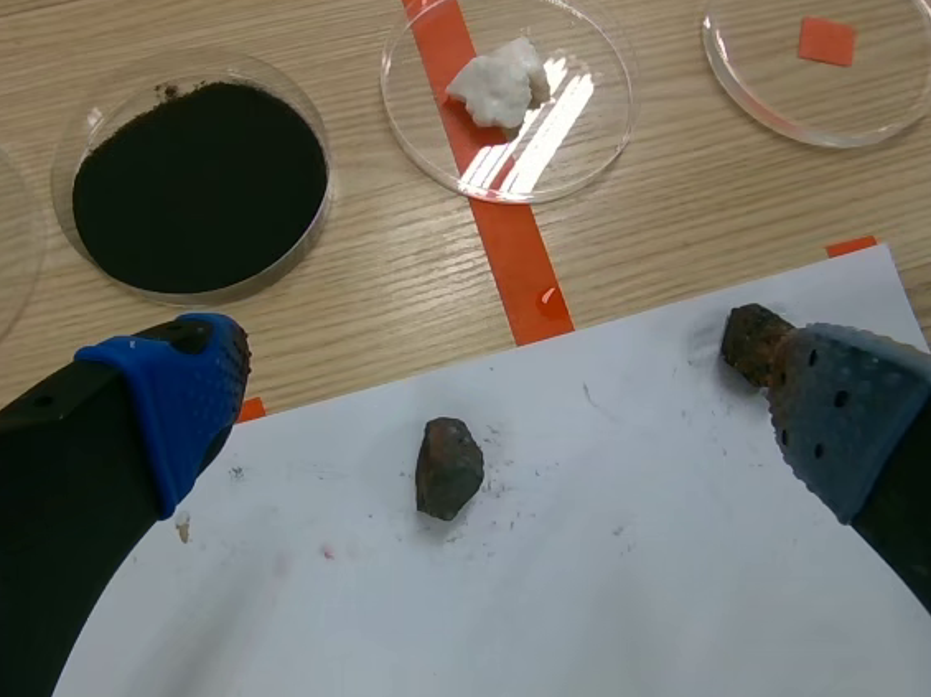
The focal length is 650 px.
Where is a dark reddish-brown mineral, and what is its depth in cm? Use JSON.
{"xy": [450, 468], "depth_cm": 18.0}
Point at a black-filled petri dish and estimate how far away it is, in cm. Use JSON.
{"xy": [193, 163], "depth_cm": 21.8}
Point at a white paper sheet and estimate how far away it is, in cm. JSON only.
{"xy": [640, 570], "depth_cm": 19.4}
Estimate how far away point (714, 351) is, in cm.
21.3
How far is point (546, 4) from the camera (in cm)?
24.7
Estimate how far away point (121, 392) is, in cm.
8.3
